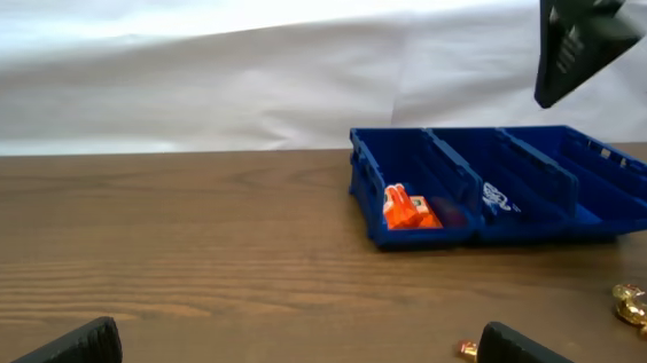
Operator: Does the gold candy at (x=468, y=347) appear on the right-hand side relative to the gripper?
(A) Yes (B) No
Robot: A
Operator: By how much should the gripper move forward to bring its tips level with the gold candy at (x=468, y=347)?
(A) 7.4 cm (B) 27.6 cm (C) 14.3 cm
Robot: C
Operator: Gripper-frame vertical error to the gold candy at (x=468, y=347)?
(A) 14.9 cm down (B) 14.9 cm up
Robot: A
